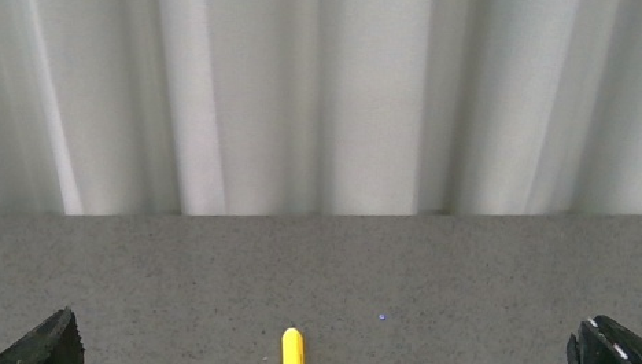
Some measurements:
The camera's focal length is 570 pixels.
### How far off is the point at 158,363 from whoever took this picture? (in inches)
17.0

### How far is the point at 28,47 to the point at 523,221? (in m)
0.545

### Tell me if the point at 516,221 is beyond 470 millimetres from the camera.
Yes.

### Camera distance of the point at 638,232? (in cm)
61.9

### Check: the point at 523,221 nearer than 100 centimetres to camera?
Yes.

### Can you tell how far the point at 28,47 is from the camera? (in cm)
55.1

